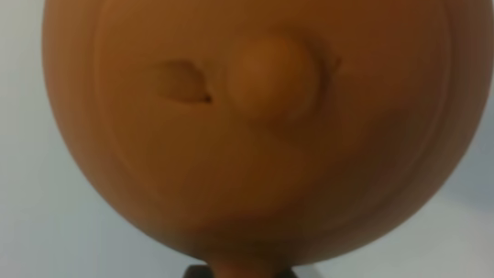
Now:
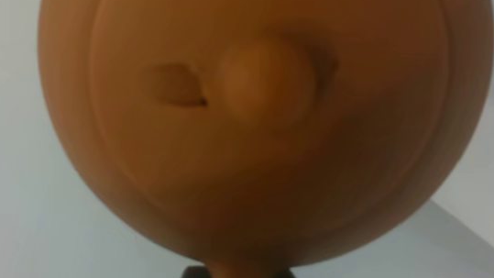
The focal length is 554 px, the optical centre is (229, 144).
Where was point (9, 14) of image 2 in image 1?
out of view
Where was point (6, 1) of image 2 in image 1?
out of view
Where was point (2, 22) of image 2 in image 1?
out of view
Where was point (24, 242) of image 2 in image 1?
out of view
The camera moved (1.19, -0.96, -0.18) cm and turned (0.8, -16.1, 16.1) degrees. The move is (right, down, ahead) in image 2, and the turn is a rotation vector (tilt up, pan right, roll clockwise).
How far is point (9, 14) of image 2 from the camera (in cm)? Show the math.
Same point in image 1: out of view, so can't triangulate
Depth ≈ 33.6 cm
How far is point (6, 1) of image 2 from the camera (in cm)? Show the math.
Same point in image 1: out of view, so can't triangulate
Depth ≈ 33.6 cm
